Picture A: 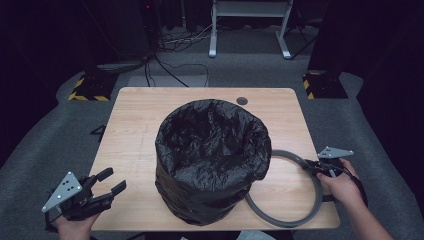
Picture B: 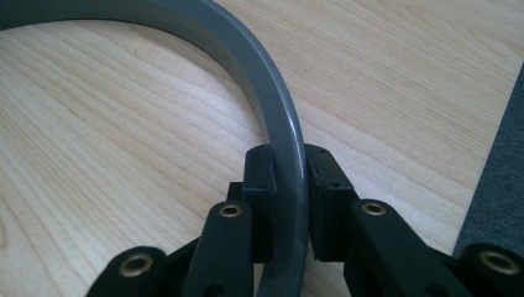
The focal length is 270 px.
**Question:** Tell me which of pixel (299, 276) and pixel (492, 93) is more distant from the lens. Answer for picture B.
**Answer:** pixel (492, 93)

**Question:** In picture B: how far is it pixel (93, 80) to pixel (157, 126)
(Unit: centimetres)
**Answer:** approx. 4.9 cm

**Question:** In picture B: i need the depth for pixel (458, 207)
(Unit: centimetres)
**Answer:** approx. 11.3 cm

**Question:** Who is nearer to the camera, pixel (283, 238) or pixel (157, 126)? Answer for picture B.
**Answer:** pixel (283, 238)

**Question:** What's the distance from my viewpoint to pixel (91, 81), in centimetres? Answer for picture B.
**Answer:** approx. 14.3 cm

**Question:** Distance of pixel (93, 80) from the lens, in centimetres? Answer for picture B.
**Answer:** approx. 14.4 cm

